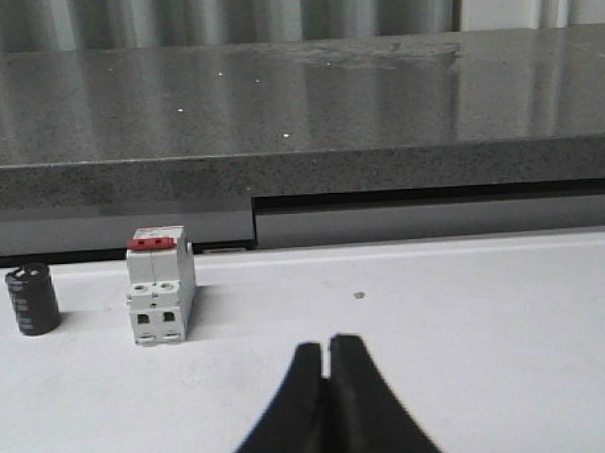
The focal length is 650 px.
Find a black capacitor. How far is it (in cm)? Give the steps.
Location: (29, 283)
Edges: (24, 264), (43, 333)
Span in pixels = sqrt((43 - 24)^2 + (333 - 264)^2) = 72 px
Actual span ≈ 5.2 cm
Depth = focal length * actual span / span in pixels = 650 * 5.2 / 72 = 46.9 cm
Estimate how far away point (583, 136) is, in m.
0.554
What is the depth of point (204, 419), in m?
0.395
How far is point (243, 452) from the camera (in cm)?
7.8
